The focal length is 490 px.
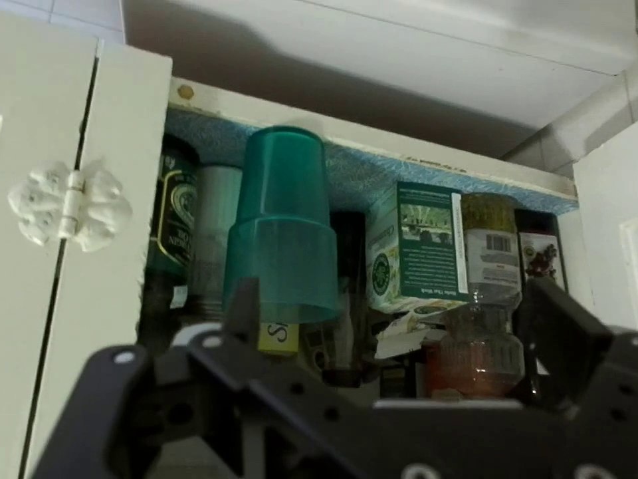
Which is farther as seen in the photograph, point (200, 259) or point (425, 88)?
point (425, 88)

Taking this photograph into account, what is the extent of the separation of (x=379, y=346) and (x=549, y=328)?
0.359m

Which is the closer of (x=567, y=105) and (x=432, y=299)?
(x=432, y=299)

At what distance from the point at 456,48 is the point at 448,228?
16.1 centimetres

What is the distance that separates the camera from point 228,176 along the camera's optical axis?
0.432 metres

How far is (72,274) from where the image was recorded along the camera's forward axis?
10.59 inches

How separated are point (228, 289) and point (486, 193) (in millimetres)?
286

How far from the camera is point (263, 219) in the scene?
13.50 inches

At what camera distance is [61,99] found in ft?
0.959

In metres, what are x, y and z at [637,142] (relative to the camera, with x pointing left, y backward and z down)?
(-0.259, -0.410, -0.079)

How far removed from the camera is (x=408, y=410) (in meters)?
0.095

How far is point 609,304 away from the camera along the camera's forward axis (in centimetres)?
43.4

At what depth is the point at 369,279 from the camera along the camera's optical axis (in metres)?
0.499

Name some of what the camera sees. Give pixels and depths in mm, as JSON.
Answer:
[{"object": "lowest shelf", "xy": [399, 146], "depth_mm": 424}, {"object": "green box", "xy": [432, 240], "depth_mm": 456}, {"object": "dark bottle", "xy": [176, 206], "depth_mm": 371}]

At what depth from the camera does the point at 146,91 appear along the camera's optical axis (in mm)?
317

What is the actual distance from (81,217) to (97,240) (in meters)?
0.016

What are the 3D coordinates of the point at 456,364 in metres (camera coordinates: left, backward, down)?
(-0.135, -0.488, 0.123)

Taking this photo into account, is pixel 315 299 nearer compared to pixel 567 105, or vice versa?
pixel 315 299
